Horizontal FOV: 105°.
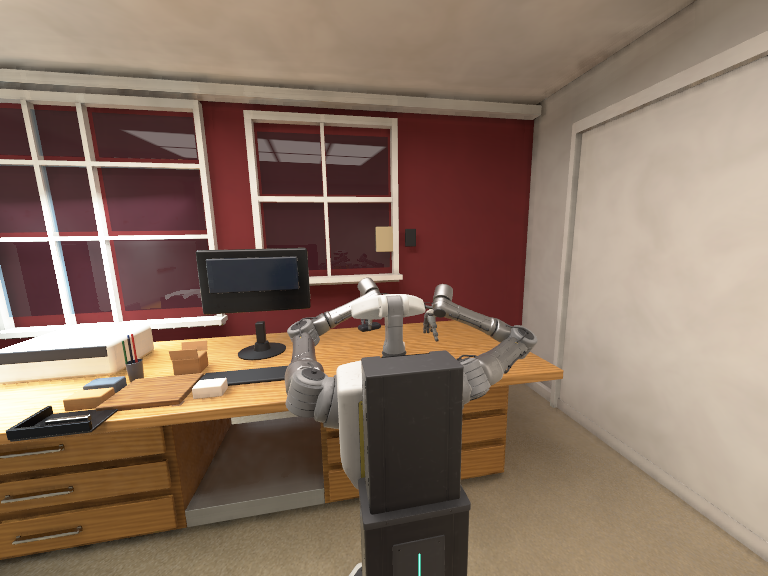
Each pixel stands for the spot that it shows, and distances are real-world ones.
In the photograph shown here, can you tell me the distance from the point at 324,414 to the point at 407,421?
0.255m

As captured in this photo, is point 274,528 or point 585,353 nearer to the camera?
point 274,528

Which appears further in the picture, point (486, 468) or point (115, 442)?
point (486, 468)

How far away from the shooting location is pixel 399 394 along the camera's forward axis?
0.577 meters

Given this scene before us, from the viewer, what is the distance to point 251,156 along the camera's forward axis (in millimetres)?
2285

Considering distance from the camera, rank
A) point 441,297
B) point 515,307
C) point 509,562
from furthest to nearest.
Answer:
point 515,307 > point 509,562 > point 441,297

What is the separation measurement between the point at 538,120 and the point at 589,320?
73.58 inches

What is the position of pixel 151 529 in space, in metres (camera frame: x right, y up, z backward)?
(-1.150, -1.194, -1.450)

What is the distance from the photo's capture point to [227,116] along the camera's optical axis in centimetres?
230.8

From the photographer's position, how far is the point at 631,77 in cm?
187.9

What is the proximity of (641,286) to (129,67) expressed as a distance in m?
3.689

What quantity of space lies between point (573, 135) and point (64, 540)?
12.582ft

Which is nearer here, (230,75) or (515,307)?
(230,75)

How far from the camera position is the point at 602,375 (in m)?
2.103

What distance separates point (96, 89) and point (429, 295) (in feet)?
9.773

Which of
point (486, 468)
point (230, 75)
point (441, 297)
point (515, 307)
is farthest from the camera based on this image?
point (515, 307)

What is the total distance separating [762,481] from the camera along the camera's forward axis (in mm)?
1330

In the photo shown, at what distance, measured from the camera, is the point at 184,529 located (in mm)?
1528

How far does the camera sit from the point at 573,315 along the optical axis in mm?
2331

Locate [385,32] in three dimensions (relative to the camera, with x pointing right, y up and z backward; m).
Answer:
(0.009, 1.514, -1.737)

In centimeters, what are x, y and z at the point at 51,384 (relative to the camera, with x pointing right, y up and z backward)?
(-165.7, -48.1, -146.0)

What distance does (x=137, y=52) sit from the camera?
6.153 feet

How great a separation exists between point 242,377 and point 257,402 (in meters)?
0.256
